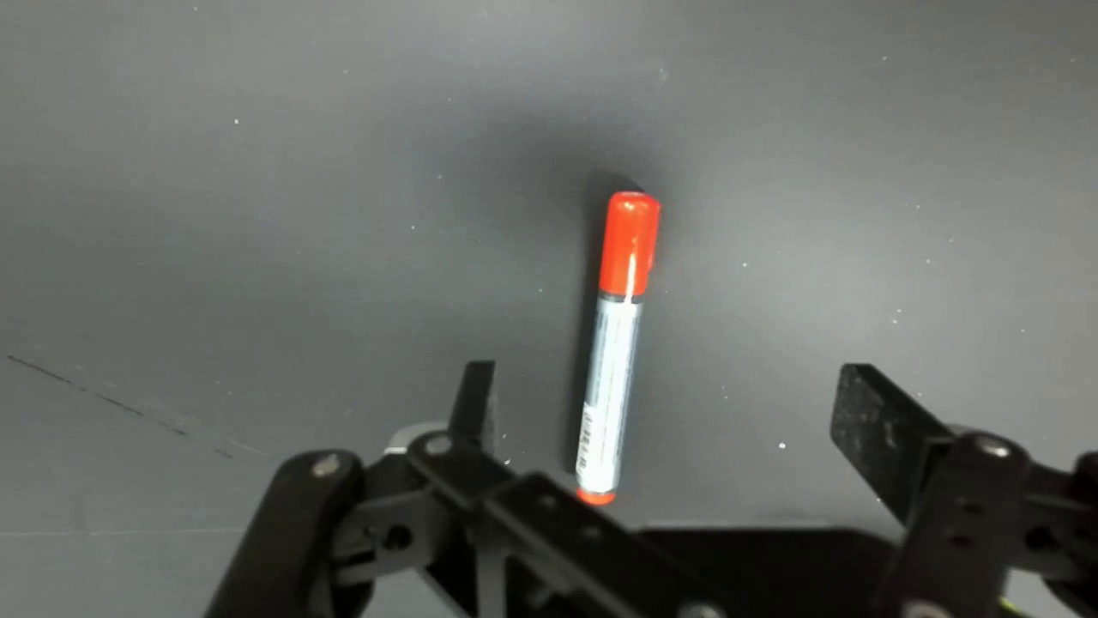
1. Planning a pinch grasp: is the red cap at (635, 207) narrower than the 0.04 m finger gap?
yes
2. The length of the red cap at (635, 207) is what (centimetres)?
3.9 cm
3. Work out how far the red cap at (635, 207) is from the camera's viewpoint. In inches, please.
8.9 in
